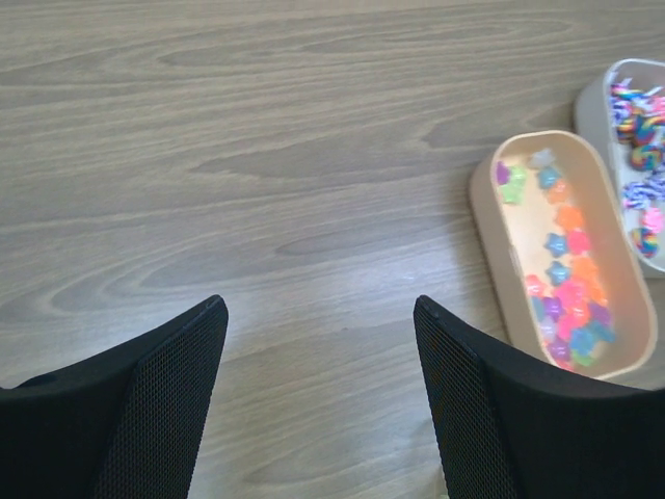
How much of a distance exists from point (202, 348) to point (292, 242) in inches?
7.32

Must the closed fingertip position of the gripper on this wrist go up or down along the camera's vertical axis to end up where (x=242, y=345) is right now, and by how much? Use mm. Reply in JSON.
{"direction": "down", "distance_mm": 45}

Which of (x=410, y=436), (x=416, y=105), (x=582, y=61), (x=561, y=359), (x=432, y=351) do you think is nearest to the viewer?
(x=432, y=351)

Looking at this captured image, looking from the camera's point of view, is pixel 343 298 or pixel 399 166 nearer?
pixel 343 298

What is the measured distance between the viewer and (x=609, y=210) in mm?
321

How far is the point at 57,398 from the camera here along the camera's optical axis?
62 millimetres

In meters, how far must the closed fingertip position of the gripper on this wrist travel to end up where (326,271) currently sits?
0.158

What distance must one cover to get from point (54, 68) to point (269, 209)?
0.189 m

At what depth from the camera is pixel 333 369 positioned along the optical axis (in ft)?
0.964

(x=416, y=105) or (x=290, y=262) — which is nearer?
(x=290, y=262)

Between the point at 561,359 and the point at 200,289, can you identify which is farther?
the point at 561,359

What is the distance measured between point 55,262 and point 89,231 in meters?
0.030

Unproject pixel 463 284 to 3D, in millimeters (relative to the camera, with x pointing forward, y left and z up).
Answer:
(326, -103, -24)

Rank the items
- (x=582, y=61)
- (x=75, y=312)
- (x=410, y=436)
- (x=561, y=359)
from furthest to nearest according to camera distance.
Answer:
1. (x=582, y=61)
2. (x=561, y=359)
3. (x=410, y=436)
4. (x=75, y=312)

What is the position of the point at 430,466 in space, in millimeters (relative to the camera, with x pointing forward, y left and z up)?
(294, -69, -154)

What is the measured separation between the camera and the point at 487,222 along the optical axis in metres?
0.315

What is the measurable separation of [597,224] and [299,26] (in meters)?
0.299

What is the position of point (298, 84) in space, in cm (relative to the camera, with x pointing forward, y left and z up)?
(33.2, 3.0, 13.9)

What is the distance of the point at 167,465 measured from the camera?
100mm

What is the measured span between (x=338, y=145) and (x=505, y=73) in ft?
0.596

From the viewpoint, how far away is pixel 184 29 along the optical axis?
1.059 feet

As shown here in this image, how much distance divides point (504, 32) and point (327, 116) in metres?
0.202

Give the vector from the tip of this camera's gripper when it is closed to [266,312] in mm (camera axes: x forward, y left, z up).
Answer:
(144, 43, -23)

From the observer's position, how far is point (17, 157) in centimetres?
28.0

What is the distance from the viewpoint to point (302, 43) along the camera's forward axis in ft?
1.118

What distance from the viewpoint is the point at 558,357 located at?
0.318m

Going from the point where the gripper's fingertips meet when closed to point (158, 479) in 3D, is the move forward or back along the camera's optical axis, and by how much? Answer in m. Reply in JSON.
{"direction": "back", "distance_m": 0.054}
